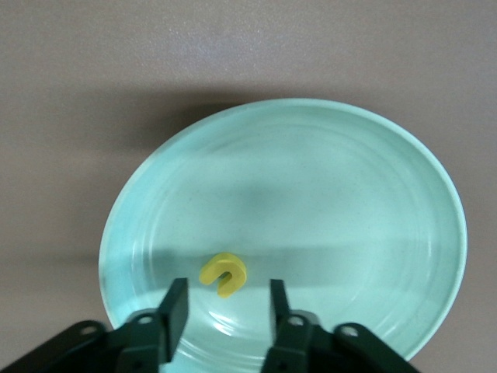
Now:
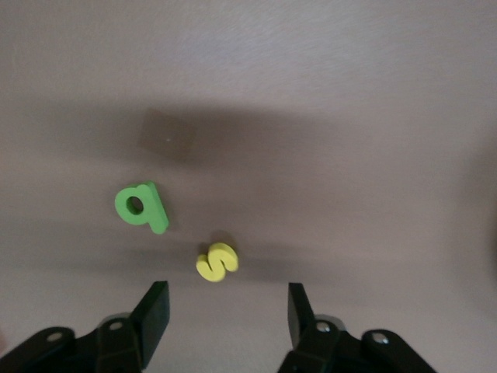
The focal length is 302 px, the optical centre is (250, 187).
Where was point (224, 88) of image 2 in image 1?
out of view
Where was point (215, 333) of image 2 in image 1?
out of view
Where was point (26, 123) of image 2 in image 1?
out of view
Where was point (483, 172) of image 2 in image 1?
[86, 252]
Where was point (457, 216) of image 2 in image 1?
[83, 293]
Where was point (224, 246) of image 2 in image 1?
out of view
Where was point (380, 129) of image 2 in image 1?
out of view
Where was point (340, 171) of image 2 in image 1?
out of view
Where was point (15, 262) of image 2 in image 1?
out of view
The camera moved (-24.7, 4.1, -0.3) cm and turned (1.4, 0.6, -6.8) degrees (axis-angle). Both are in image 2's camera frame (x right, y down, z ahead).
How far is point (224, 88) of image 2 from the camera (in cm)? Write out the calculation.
In image 1: out of view, so can't triangulate
Depth by eye ≈ 16.5 cm
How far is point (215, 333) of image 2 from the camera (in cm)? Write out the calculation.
In image 1: out of view, so can't triangulate
Depth by eye ≈ 21.6 cm
